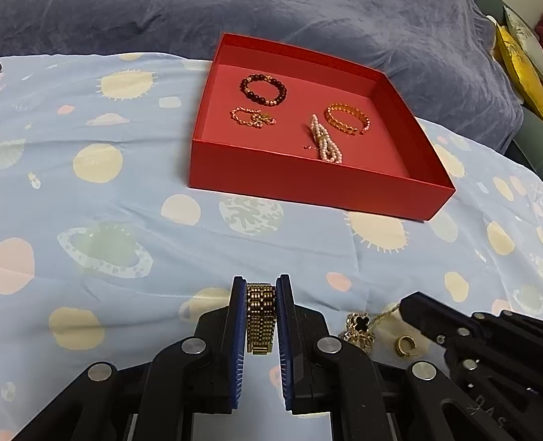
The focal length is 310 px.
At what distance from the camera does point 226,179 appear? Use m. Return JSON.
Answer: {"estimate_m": 0.233}
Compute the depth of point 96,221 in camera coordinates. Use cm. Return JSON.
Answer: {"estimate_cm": 19.3}
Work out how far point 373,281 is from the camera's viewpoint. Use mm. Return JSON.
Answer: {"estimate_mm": 231}
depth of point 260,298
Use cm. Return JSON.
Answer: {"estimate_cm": 12.3}
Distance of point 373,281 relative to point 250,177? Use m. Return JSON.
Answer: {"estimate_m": 0.126}
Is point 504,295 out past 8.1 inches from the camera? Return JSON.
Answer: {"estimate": true}
